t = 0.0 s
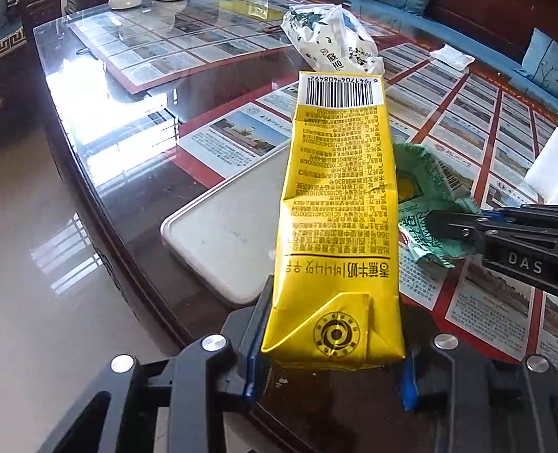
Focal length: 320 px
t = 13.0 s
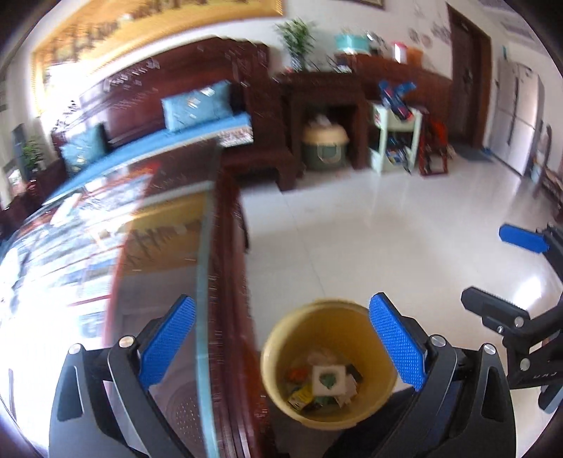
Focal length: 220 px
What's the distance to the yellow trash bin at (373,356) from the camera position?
42.5 cm.
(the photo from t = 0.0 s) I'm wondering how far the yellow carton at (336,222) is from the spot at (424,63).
55.9 cm.
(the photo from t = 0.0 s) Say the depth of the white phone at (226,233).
18.1 cm.
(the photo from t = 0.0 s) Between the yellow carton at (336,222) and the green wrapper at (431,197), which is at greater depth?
The green wrapper.
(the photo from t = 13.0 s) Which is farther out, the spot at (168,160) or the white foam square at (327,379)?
The spot at (168,160).
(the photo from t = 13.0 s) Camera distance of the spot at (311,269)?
86.0 cm.
